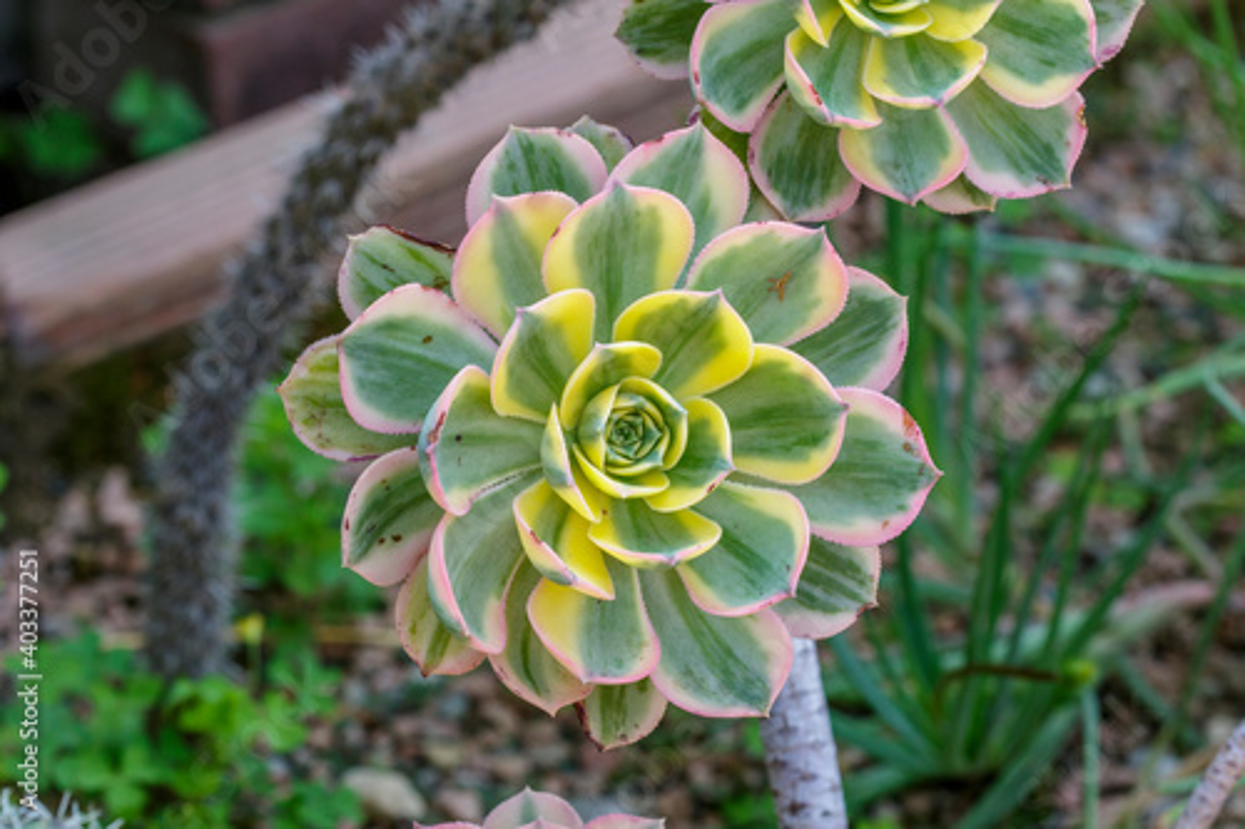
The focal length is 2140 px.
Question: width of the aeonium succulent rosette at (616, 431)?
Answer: 14.3 cm.

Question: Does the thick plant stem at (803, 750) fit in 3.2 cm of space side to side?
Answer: Yep.

